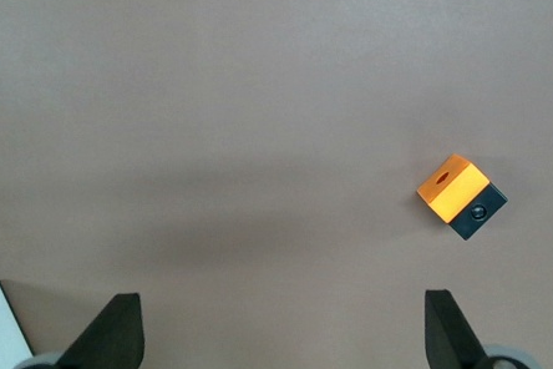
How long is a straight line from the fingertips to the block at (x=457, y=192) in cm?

44.3 centimeters

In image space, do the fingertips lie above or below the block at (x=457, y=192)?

below

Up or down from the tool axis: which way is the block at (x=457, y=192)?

down

